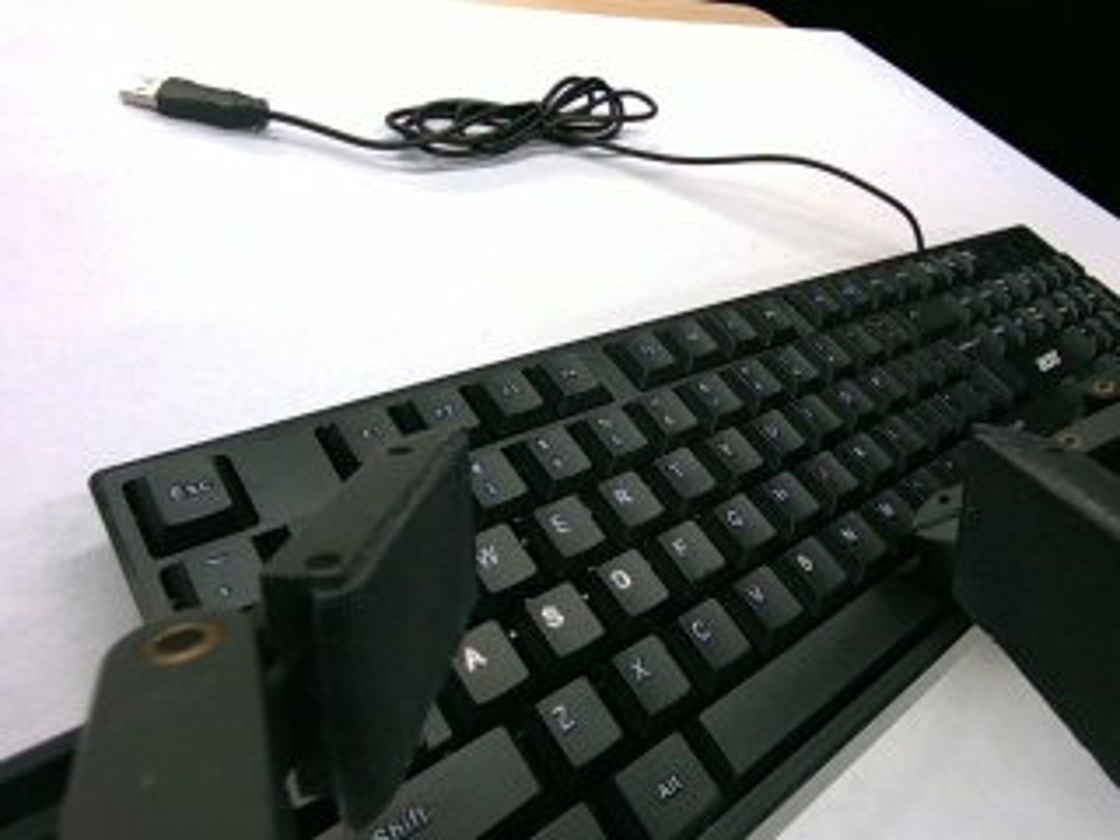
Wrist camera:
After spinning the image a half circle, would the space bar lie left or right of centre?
Left.

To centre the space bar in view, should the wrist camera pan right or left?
Right.

